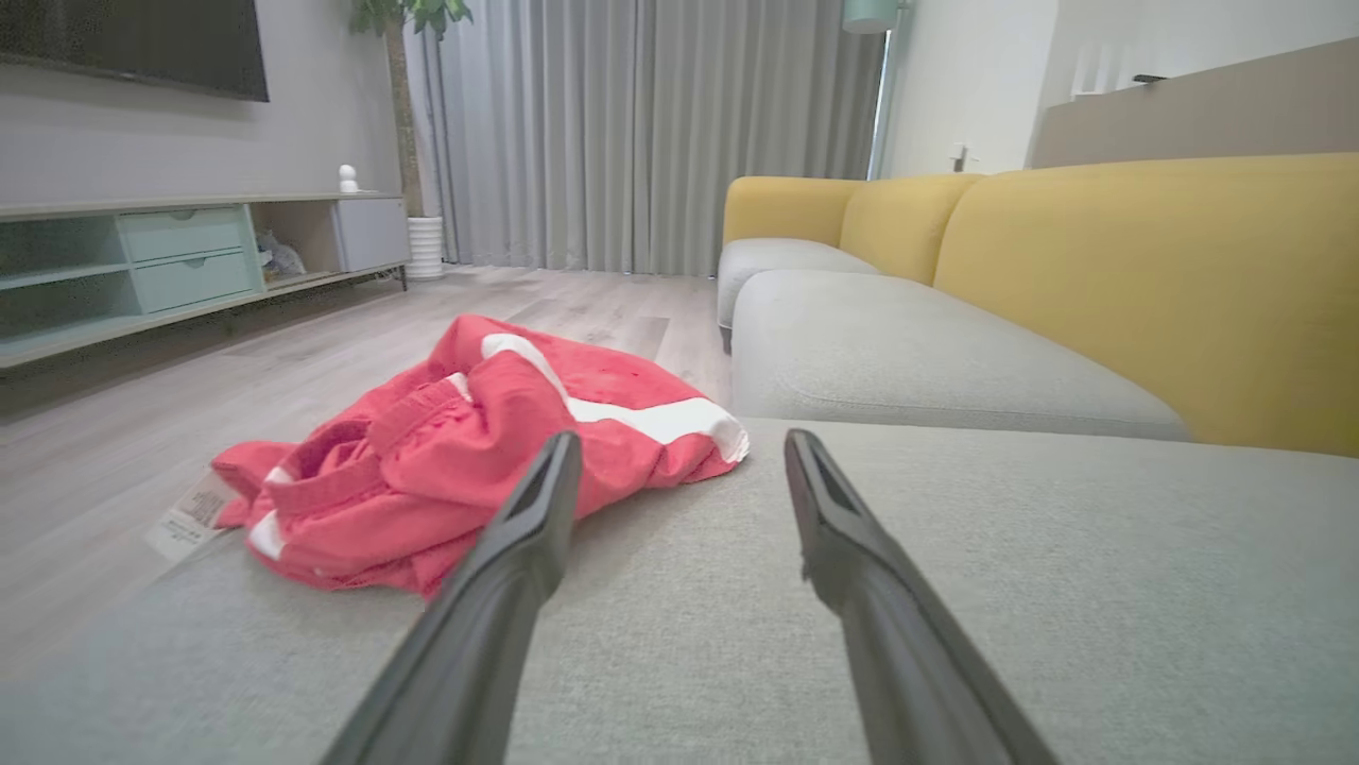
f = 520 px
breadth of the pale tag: 3cm
